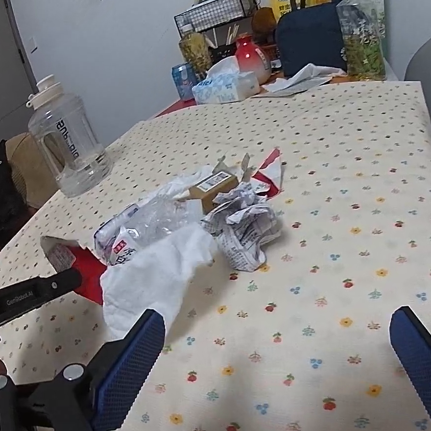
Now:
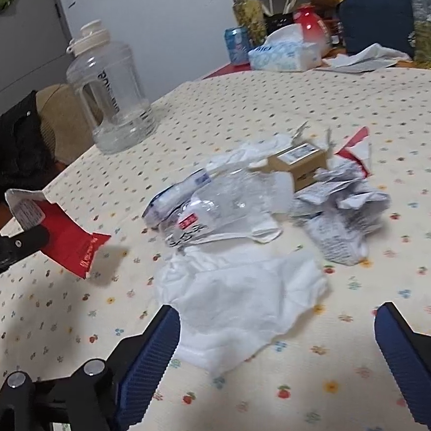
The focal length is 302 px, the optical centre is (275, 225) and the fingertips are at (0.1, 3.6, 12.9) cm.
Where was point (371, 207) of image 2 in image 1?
[258, 220]
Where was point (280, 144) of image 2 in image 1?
[203, 175]
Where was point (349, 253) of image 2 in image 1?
[246, 261]
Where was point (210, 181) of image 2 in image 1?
[137, 214]
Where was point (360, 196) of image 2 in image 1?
[240, 212]
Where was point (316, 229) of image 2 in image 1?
[221, 244]
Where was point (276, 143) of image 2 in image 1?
[200, 174]
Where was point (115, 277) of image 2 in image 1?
[75, 300]
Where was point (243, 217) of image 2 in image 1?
[164, 240]
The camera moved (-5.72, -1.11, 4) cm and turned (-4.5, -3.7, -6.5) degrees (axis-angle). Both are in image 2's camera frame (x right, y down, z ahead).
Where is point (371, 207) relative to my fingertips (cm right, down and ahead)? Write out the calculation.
Same point in image 1: (258, 220)
Lens distortion: small
With the camera's turn undone = (258, 220) rotated by (4.5, 3.7, 6.5) degrees = (279, 195)
Shift in x = 279 - 371 = -92 px
Pixels from centre = 279 - 275 = 4 px
Depth = (focal length * move right - pixels from centre * move ahead) / shift = (302 * (-5.72) - 4 * 4) / (-92) = (-1727.44 - 16) / (-92) = -1743.44 / (-92) = 19.0 cm
Right of the camera ~ 6.3 cm
Down from the camera ~ -1.2 cm
From the fingertips = (right, down, depth) - fingertips = (6.3, -1.2, 19.0) - (0.1, 3.6, 12.9) = (6.2, -4.8, 6.1) cm
Would the fingertips close on that exact spot? no
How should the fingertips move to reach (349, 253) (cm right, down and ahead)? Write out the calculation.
Same point in image 1: (246, 261)
Lens distortion: small
With the camera's turn undone = (246, 261) rotated by (4.5, 3.7, 6.5) degrees = (263, 235)
Shift in x = 263 - 349 = -86 px
Pixels from centre = 263 - 275 = -12 px
Depth = (focal length * move right - pixels from centre * move ahead) / shift = (302 * (-5.72) - (-12) * 4) / (-86) = (-1727.44 - (-48)) / (-86) = -1679.44 / (-86) = 19.5 cm
Right of the camera ~ 4.9 cm
Down from the camera ~ 1.9 cm
From the fingertips = (right, down, depth) - fingertips = (4.9, 1.9, 19.5) - (0.1, 3.6, 12.9) = (4.8, -1.7, 6.6) cm
Would the fingertips close on that exact spot? no
